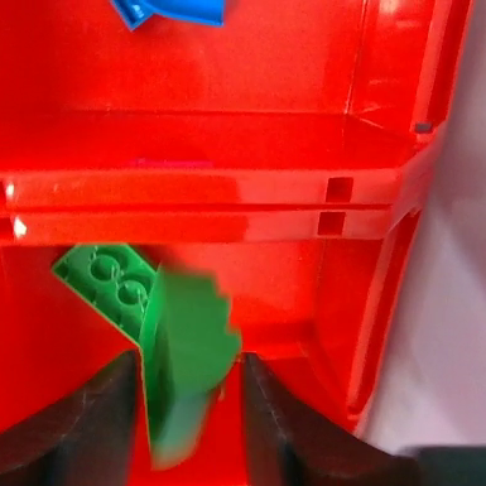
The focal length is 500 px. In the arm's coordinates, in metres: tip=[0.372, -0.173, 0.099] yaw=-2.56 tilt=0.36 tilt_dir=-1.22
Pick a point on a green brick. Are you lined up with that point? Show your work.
Green brick: pixel (109, 283)
Going straight down, the gripper lands at: (188, 361)
Error right in the image ≈ -0.031 m
Error up in the image ≈ -0.007 m (measured parallel to the ground, though from here the point appears above the landing spot)
Image right, in the arm's axes = (cos(yaw), sin(yaw)) = (cos(-2.56), sin(-2.56)) = (-0.836, -0.549)
Image up, in the arm's axes = (-sin(yaw), cos(yaw)) = (0.549, -0.836)
Move = error right × image right + error up × image up = -0.031 × (-0.836, -0.549) + (-0.007) × (0.549, -0.836) = (0.022, 0.023) m
Goal = tip + move = (0.372, -0.173) + (0.022, 0.023) = (0.394, -0.150) m
Length of the move = √(0.022² + 0.023²) = 0.032 m
Lined up (within 0.02 m)? 0.032 ≥ 0.02, so no
